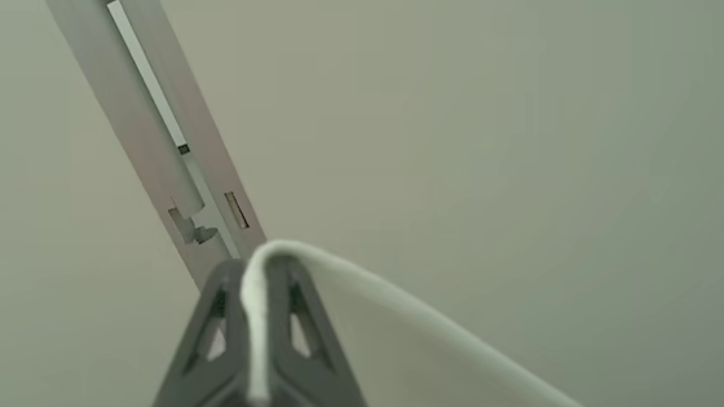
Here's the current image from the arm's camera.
Question: From where this photo was taken, how far away is point 263,92 in centimeters? No need to be exact. Return JSON.
Answer: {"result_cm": 47}

Question: If I drew a straight line from point 614,296 to point 528,250, how long would it be in centimeters? No need to be exact. Return JSON.
Answer: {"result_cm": 7}

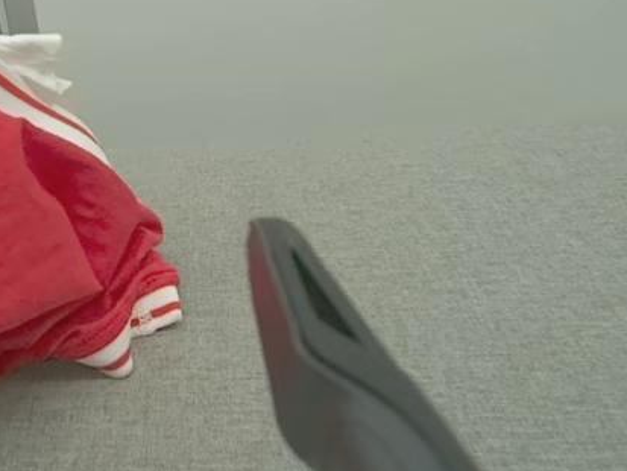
Question: From where this photo was taken, how far away is point 85,8 in centimeters? No need to be exact. Return JSON.
Answer: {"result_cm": 70}

Question: If I drew a straight line from point 85,8 to point 295,111, how long would it be in centimeters? No need to be exact. Return JSON.
Answer: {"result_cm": 24}

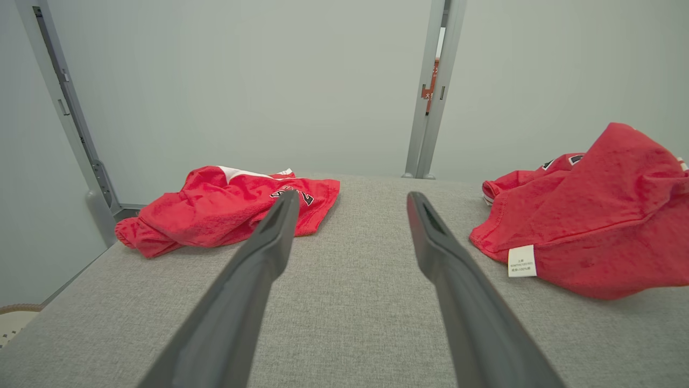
Question: From where this photo was taken, how far away is point 84,136 in centimeters? No need to be exact. Return JSON.
Answer: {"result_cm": 76}

Question: If I drew a straight line from point 593,362 to point 229,221, how long would it be in centimeters? No need to be exact. Return JSON.
Answer: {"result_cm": 35}

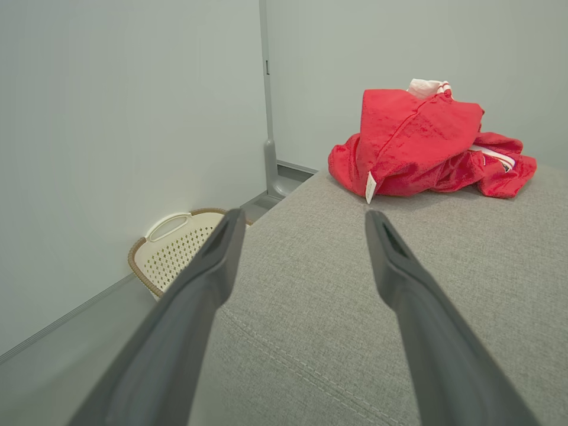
Question: From where this photo was taken, how far away is point 316,65 in centimeters? No need to be exact. Return JSON.
Answer: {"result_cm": 88}

Question: If I drew a straight line from point 315,203 to point 312,305, how long would it be in centimeters? No need to be exact. Return JSON.
Answer: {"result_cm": 15}

